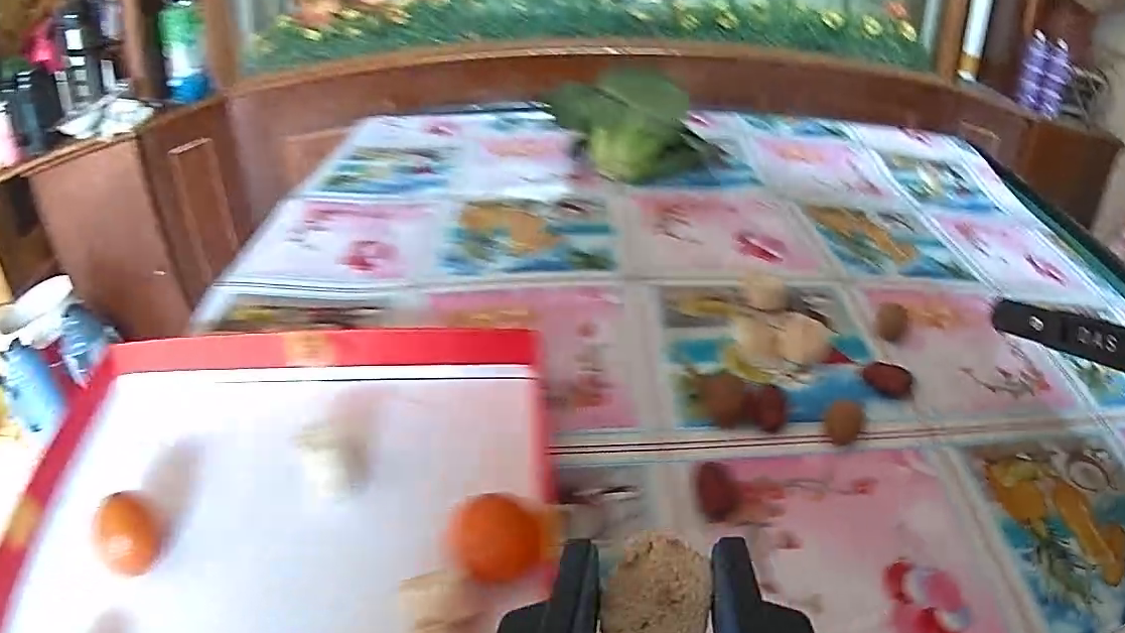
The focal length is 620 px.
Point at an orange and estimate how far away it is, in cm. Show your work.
Location: (497, 537)
Endpoints: (495, 494), (495, 583)
Apparent span = 583 - 494 = 89 px
Physical span ~ 3.1 cm
Distance = focal length * physical span / apparent span = 620 * 3.1 / 89 = 21.6 cm
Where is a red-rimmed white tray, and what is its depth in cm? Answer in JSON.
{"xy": [267, 601], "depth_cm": 19.5}
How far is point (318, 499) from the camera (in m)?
0.235
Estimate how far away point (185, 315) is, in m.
1.219
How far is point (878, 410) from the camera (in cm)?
31.4
